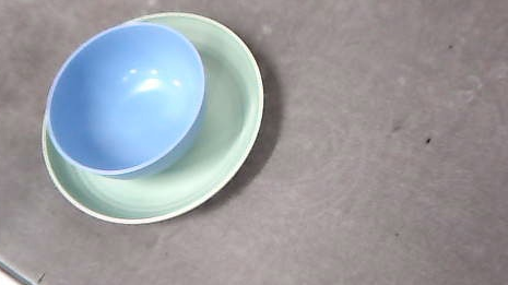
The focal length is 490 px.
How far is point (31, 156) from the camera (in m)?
0.470
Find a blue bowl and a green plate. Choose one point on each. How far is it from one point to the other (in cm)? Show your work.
Blue bowl: pixel (123, 116), depth ~ 43.9 cm
Green plate: pixel (152, 198), depth ~ 41.4 cm
Difference in the image plane ~ 7.8 cm
Depth difference = 43.9 - 41.4 = 2.5 cm
Total distance = sqrt(difference in the image plane**2 + depth difference**2) = sqrt(7.8**2 + 2.5**2) = 8.2 cm
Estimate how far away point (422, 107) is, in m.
0.376
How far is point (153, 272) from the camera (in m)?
0.396
